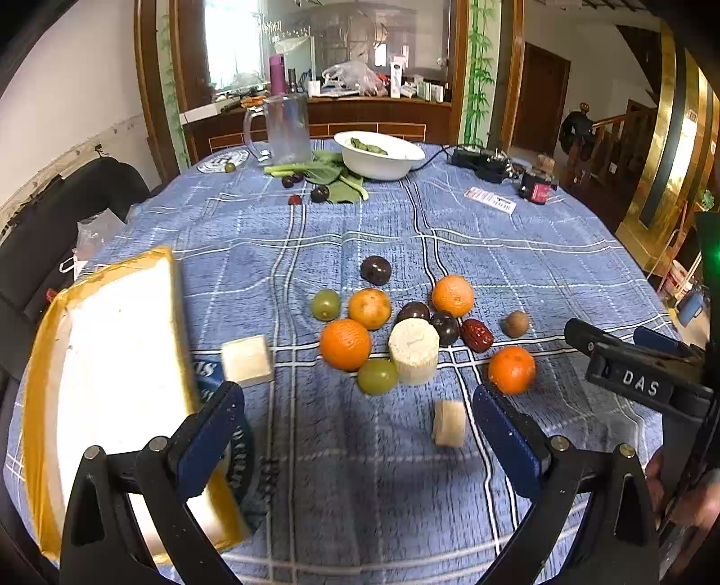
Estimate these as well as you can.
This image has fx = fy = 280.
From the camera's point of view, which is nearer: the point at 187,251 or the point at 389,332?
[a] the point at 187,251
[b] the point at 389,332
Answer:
[b]
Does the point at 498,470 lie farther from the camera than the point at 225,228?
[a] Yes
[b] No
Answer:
[b]
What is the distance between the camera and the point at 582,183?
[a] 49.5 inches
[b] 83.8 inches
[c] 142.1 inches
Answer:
[b]
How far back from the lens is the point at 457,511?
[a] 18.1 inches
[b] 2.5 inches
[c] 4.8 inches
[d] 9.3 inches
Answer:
[c]
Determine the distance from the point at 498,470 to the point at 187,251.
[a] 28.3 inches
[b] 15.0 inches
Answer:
[b]
